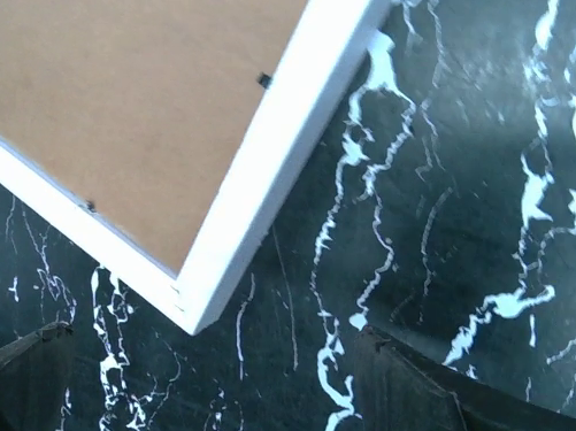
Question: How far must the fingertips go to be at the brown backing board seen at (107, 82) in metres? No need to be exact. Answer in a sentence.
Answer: I estimate 0.14 metres.

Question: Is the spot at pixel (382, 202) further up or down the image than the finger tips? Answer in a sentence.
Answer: In the image, the spot at pixel (382, 202) appears further up.

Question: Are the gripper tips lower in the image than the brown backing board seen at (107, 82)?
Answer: Yes.

